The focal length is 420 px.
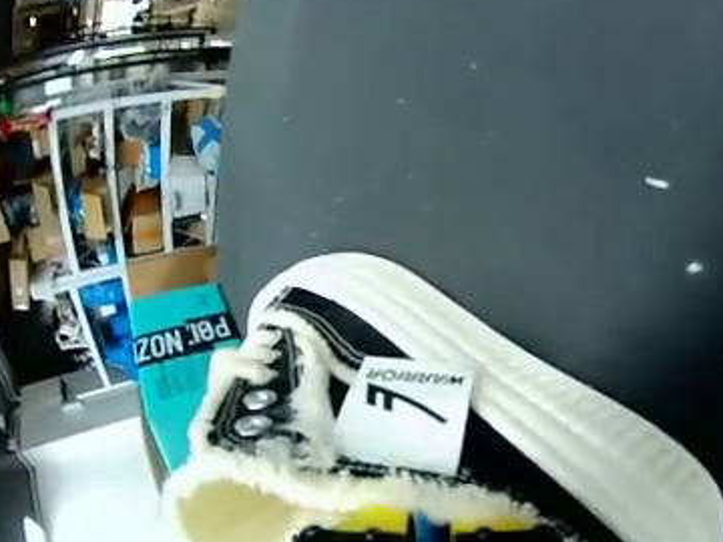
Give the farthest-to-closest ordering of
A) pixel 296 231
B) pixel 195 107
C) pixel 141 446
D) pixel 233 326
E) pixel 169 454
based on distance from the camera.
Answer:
pixel 141 446 > pixel 195 107 > pixel 233 326 > pixel 169 454 > pixel 296 231

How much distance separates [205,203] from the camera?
7.994 ft

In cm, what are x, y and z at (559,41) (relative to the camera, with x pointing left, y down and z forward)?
(-5.5, -7.1, 10.2)

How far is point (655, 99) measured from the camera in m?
0.081

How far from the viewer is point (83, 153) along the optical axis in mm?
2077

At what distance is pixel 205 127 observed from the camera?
2.244 meters

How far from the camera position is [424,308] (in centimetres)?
16.4

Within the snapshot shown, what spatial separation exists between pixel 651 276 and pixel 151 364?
526 mm

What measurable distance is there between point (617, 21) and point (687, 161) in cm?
4.4

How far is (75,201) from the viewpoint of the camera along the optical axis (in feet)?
7.023

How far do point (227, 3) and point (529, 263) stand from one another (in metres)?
4.446

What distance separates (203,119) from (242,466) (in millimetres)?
2544

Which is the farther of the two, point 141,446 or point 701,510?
point 141,446

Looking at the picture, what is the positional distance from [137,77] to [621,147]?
2.979 m

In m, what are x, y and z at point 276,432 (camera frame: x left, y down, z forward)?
(0.030, 0.054, 0.134)

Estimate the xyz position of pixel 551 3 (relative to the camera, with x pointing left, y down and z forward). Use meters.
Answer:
(-0.053, -0.085, 0.101)

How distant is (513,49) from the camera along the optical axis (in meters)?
0.117

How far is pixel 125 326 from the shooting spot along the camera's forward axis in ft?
9.812

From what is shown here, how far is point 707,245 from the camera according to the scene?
75 millimetres

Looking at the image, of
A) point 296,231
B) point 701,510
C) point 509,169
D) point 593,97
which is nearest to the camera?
point 701,510

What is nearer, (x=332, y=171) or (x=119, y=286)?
(x=332, y=171)

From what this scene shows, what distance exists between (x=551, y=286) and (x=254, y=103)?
333 mm
